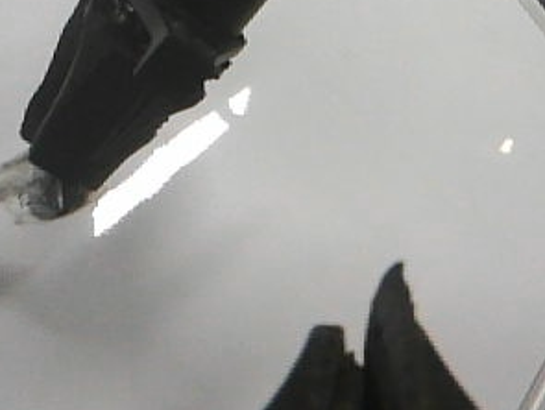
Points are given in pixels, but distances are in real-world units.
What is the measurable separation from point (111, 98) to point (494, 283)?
1.087ft

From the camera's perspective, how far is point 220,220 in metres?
0.505

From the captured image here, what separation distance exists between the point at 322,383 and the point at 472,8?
25.68 inches

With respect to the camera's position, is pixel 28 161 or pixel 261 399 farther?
pixel 261 399

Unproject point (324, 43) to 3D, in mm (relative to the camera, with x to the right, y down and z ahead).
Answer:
(34, -108, 604)

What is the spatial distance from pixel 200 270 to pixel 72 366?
3.35 inches

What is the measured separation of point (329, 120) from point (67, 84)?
24.6 cm

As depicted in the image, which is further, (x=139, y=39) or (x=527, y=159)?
(x=527, y=159)

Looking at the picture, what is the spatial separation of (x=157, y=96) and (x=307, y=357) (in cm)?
25.4

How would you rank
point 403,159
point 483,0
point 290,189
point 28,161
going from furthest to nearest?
1. point 483,0
2. point 403,159
3. point 290,189
4. point 28,161

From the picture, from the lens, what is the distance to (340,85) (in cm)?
59.6

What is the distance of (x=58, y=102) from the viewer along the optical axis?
0.364m

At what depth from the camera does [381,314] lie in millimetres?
120

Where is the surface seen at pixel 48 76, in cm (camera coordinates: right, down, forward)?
(-8.9, -5.2, 37.8)

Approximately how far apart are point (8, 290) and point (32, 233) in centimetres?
3.1

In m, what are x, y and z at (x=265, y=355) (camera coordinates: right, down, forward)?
(-0.004, 0.080, 0.486)

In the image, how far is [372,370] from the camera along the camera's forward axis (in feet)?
0.390

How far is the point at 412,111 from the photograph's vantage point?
0.623 m

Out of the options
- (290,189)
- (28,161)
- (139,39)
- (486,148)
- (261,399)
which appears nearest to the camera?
(139,39)

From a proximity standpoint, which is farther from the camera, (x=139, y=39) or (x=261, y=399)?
(x=261, y=399)

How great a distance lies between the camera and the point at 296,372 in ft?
0.366

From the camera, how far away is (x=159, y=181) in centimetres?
49.5

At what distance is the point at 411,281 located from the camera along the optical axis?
56.2 cm
